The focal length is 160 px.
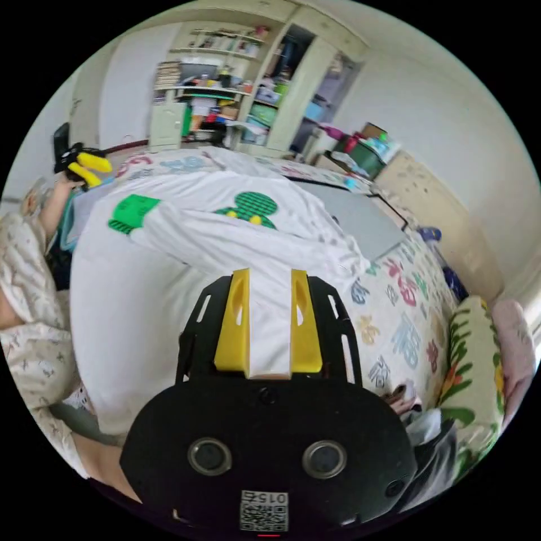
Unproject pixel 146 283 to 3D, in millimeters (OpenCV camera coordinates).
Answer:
(-212, 14, 223)

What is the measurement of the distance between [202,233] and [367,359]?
45.0 centimetres

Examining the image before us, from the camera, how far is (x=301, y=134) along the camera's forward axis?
2244 millimetres

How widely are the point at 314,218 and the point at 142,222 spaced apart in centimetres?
48.7

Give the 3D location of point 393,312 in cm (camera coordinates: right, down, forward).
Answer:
(37.6, 11.5, 39.9)

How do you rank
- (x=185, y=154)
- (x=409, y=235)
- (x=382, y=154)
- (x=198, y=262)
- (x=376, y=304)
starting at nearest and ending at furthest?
(x=198, y=262)
(x=376, y=304)
(x=185, y=154)
(x=409, y=235)
(x=382, y=154)

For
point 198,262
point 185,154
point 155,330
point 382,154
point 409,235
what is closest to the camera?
point 155,330

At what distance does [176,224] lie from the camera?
0.962ft

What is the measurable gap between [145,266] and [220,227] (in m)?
0.174

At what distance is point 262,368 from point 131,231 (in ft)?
1.180

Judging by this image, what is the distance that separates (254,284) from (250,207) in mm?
251

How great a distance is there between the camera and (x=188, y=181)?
0.417 metres

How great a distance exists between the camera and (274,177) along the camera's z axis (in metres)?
0.609

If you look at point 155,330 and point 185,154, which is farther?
point 185,154

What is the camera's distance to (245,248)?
32.7 centimetres

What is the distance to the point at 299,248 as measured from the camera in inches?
14.85

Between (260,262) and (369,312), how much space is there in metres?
0.312

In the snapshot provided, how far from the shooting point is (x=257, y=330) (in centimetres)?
25.6

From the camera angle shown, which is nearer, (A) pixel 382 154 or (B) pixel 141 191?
(B) pixel 141 191

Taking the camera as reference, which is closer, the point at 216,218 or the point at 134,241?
the point at 134,241

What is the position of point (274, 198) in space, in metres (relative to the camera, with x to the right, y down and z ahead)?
(0.013, -0.260, 0.503)

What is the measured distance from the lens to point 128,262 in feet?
0.722

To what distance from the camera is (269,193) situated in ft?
1.684
